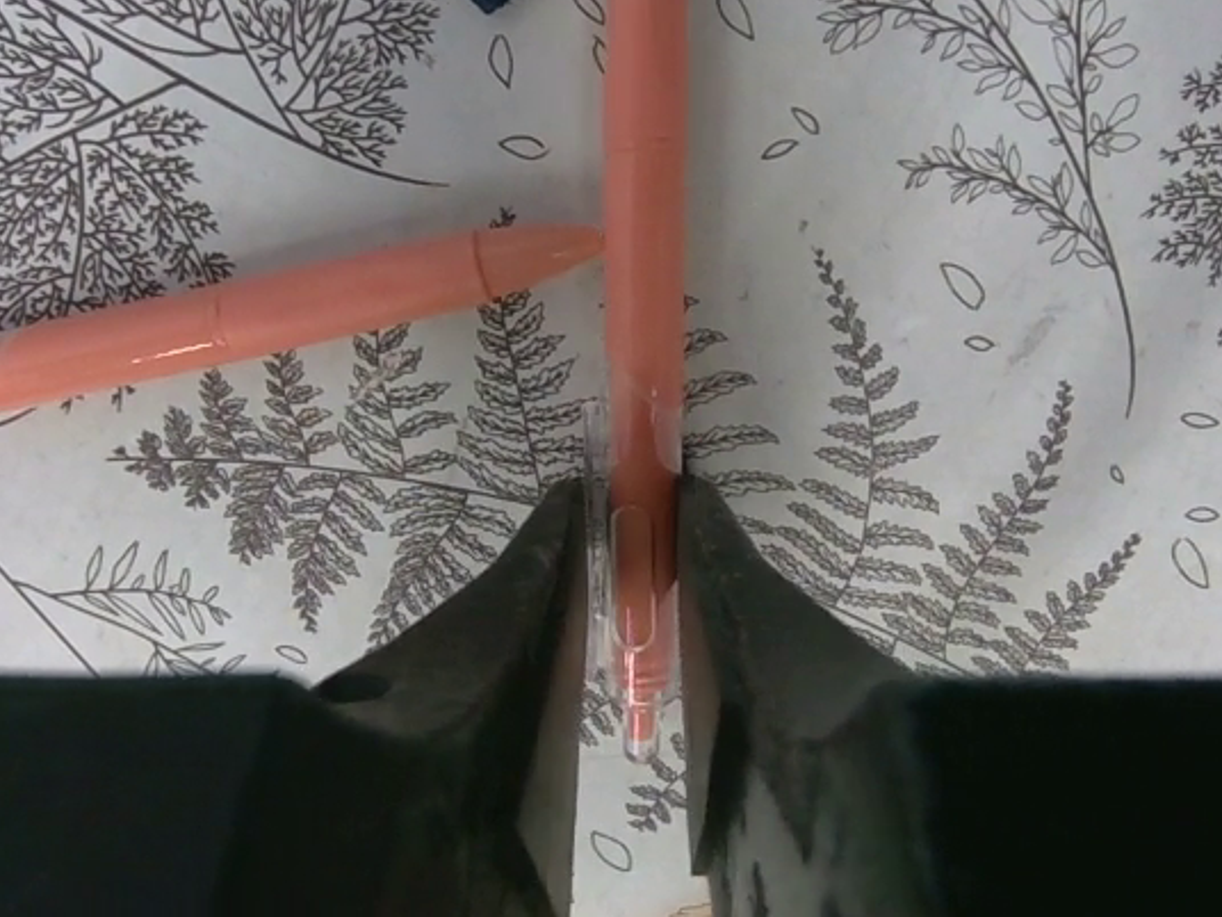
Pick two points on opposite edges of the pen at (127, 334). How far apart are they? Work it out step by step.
True size ≈ 1.1 cm
Endpoints: (122, 306), (138, 382)
Size in the image = sqrt((138 - 122)^2 + (382 - 306)^2) = 78 px
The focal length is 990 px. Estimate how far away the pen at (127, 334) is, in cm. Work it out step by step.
Distance = focal length * true size / size in the image = 990 * 1.1 / 78 = 14.0 cm
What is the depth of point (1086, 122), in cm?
14.2
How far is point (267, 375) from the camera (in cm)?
14.8
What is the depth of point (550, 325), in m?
0.147
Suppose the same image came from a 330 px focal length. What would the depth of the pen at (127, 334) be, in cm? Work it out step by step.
Distance = focal length * true size / size in the image = 330 * 1.1 / 78 = 4.7 cm
